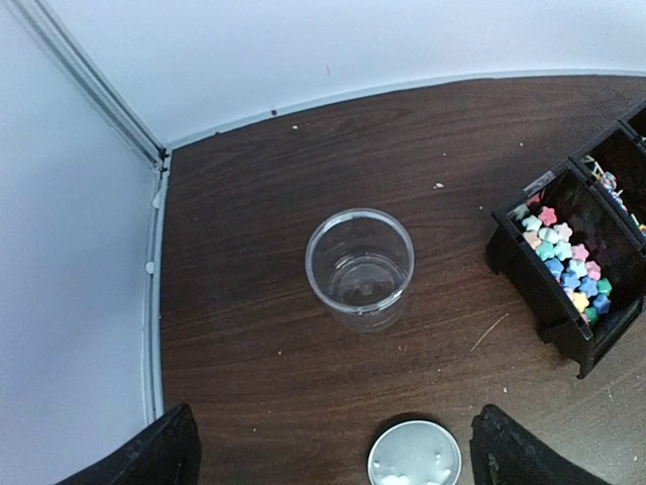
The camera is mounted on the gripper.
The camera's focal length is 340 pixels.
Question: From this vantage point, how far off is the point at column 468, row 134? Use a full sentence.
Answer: The distance between the camera and the point at column 468, row 134 comes out to 40.4 centimetres.

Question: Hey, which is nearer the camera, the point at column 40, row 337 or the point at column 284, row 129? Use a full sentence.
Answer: Of the point at column 40, row 337 and the point at column 284, row 129, the shallower in depth is the point at column 40, row 337.

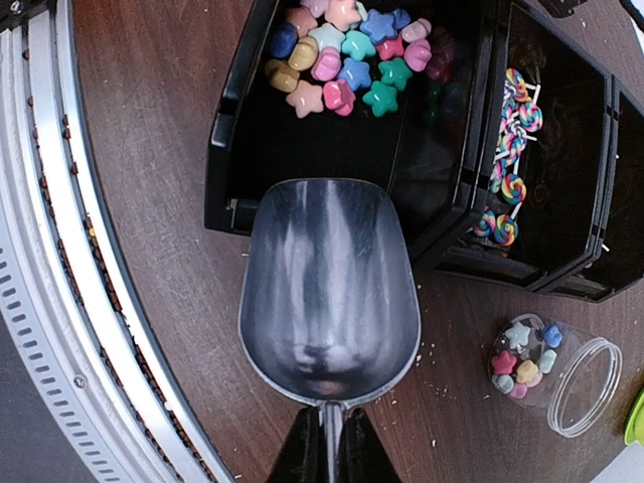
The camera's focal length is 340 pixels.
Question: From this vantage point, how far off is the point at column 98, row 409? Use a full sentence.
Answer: The distance between the camera and the point at column 98, row 409 comes out to 21.0 centimetres.

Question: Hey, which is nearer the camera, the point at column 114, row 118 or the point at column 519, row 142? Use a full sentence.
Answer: Of the point at column 114, row 118 and the point at column 519, row 142, the shallower in depth is the point at column 114, row 118.

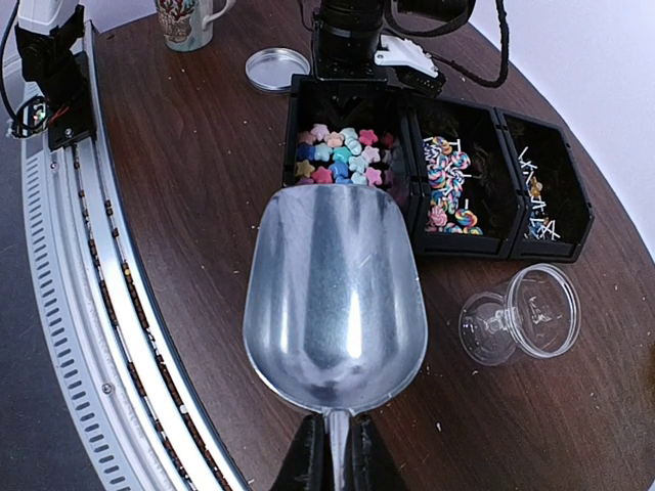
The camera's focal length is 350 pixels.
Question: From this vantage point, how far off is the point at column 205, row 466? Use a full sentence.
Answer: The distance between the camera and the point at column 205, row 466 comes out to 25.1 centimetres.

